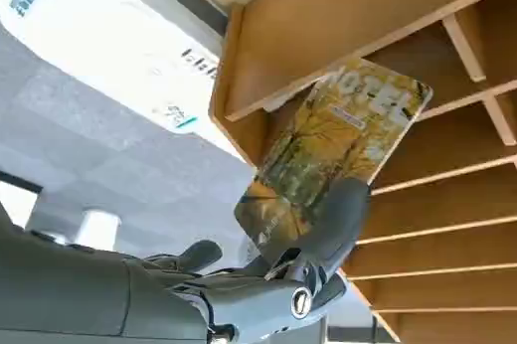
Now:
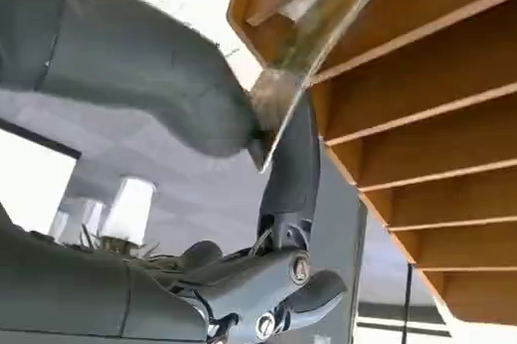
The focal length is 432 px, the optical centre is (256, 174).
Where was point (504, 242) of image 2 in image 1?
[440, 287]
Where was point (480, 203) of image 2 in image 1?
[419, 258]
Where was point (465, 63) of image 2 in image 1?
[399, 156]
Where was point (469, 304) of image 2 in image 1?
[418, 338]
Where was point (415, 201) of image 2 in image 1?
[368, 255]
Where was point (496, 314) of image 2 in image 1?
out of view
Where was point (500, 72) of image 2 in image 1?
[423, 166]
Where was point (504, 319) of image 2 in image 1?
out of view
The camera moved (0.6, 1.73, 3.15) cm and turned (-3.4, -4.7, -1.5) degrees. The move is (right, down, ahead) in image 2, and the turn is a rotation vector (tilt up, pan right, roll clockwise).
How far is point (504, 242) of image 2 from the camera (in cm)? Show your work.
Match in image 1: (440, 287)
Lens distortion: small
Without the rotation = (440, 287) rotated by (3.4, 4.7, 1.5) degrees = (478, 269)
Shift in y = 269 - 242 = 27 px
Pixels from centre = 269 - 174 = 95 px
Depth = (focal length * move down - pixels from centre * move ahead) / shift = (432 * 1.73 - 95 * 3.15) / 27 = (747.36 - 299.25) / 27 = 448.11 / 27 = 16.6 cm
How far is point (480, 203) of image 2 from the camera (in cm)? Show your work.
Match in image 1: (419, 258)
Lens distortion: small
Without the rotation = (419, 258) rotated by (3.4, 4.7, 1.5) degrees = (457, 239)
Shift in y = 239 - 203 = 36 px
Pixels from centre = 239 - 174 = 65 px
Depth = (focal length * move down - pixels from centre * move ahead) / shift = (432 * 1.73 - 65 * 3.15) / 36 = (747.36 - 204.75) / 36 = 542.61 / 36 = 15.1 cm
